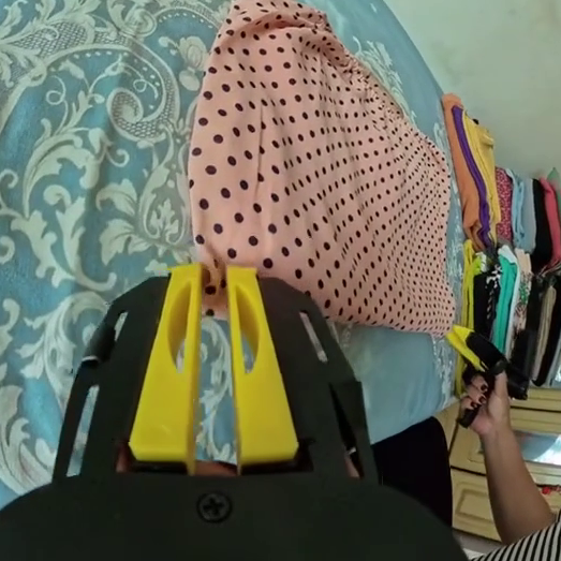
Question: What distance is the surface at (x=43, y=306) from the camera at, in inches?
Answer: About 5.1 in.

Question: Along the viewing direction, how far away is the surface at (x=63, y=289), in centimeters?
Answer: Maybe 13.8 cm.

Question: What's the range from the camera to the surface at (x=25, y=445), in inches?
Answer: 4.4 in or so.

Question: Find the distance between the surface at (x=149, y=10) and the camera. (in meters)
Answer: Estimated at 0.177 m.

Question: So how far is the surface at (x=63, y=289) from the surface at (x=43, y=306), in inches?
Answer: 0.6 in

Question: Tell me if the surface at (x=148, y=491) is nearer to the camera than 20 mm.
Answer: no

